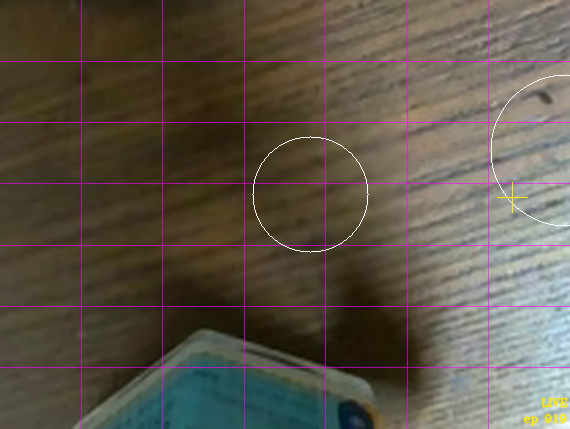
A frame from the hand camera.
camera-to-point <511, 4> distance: 10 cm.
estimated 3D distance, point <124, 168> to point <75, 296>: 2 cm.
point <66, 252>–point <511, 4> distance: 6 cm.
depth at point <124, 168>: 11 cm.
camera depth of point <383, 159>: 11 cm.
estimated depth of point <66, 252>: 11 cm.
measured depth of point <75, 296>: 11 cm.
